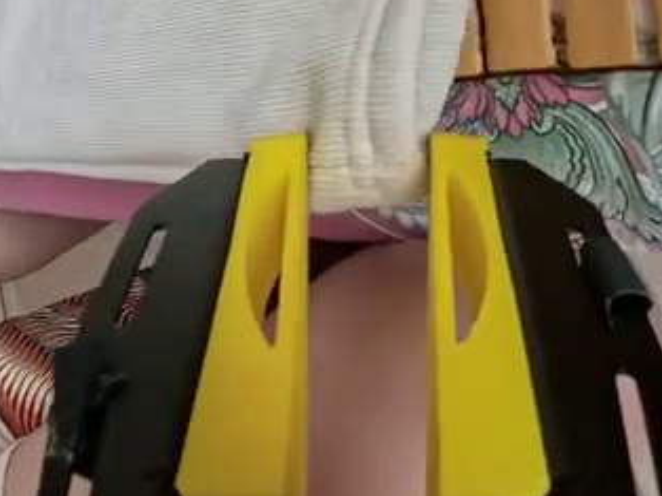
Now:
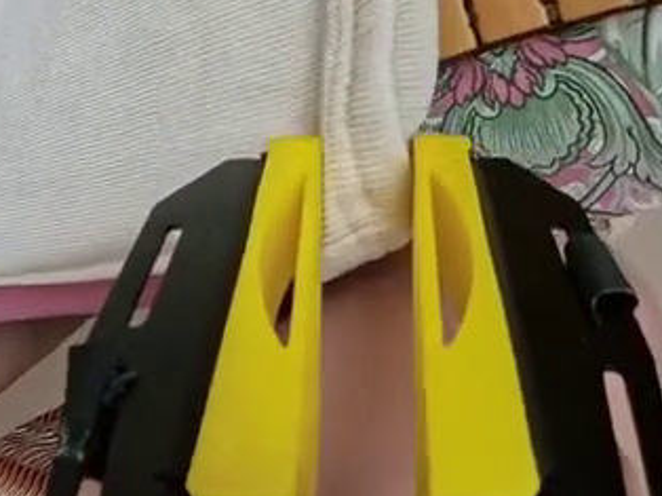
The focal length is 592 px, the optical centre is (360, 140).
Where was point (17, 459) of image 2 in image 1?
[40, 338]
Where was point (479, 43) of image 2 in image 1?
[486, 69]
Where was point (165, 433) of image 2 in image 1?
on the gripper
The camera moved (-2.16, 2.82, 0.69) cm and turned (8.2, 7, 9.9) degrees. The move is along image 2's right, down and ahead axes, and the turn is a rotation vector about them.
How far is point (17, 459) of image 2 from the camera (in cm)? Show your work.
Match in image 1: (40, 338)
Lens distortion: too large to triangulate
Depth ≈ 38.9 cm
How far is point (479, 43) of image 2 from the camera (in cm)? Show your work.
Match in image 1: (486, 69)
Lens distortion: small
Without the rotation = (486, 69) rotated by (-8.2, -7, -9.9) degrees = (405, 140)
Parallax in y = 140 - 43 = 97 px
Pixels from centre = 140 - 140 = 0 px
Depth = (focal length · move down - pixels from centre · move ahead) / parallax = (592 · 2.82 - 0 · 0.69) / 97 = (1669.44 - 0) / 97 = 1669.44 / 97 = 17.2 cm
